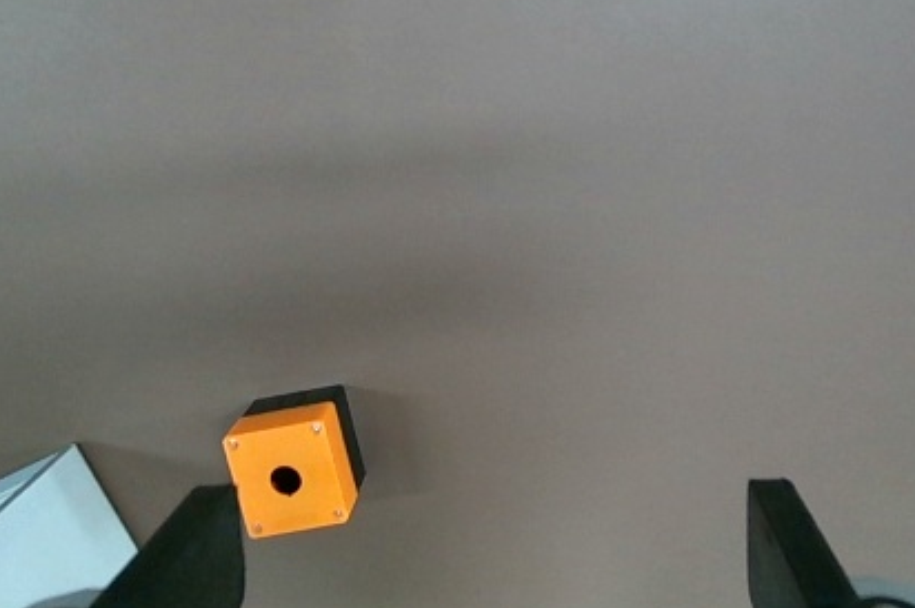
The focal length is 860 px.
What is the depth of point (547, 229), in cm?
63.0
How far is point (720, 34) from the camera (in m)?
0.604
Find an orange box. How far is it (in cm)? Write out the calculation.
Position in the image: (292, 449)
Endpoints: (281, 395), (308, 530)
Size in the image = √((308 − 281)² + (530 − 395)²) = 138 px
Actual size ≈ 10.0 cm
Distance = focal length × actual size / size in the image = 860 × 10.0 / 138 = 62.3 cm
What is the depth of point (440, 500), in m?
0.671
